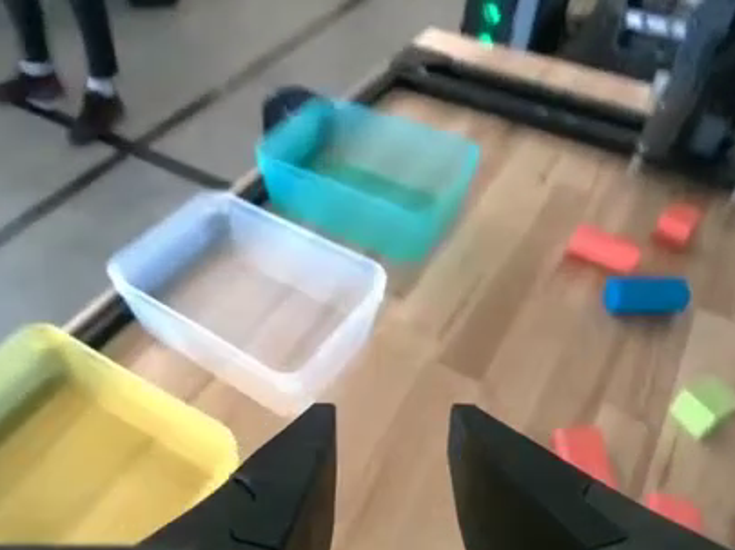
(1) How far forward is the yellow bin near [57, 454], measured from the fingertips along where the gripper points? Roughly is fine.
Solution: roughly 26 cm
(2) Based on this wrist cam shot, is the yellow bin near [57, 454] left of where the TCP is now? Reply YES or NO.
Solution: YES
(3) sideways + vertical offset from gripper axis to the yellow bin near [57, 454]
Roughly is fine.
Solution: left by 22 cm, down by 16 cm
